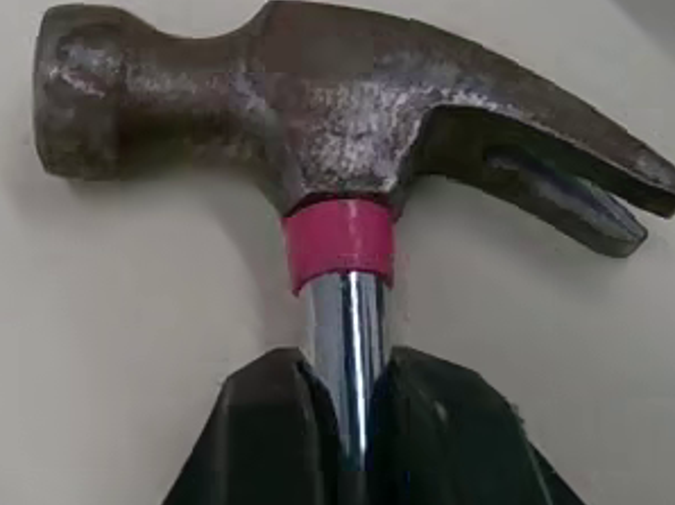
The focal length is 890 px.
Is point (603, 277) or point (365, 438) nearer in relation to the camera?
point (365, 438)

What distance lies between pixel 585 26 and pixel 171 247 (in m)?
0.063

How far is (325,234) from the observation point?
9.9cm

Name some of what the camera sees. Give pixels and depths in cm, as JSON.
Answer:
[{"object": "hammer", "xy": [331, 121], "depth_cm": 10.2}]

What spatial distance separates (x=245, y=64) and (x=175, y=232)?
22mm

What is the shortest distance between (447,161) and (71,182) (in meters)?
0.046

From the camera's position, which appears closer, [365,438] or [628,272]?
[365,438]

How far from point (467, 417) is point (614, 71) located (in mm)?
62

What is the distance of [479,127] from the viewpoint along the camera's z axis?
10.6 centimetres

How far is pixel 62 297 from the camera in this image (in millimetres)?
103

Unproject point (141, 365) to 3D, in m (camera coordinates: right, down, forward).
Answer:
(-0.022, 0.013, 0.101)

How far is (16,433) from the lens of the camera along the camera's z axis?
0.314ft

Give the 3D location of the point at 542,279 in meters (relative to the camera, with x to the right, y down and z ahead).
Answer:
(0.025, 0.003, 0.111)

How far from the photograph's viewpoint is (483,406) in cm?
8.2

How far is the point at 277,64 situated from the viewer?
0.339 feet

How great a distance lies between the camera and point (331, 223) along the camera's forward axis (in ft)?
0.326

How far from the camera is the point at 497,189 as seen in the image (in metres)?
0.113
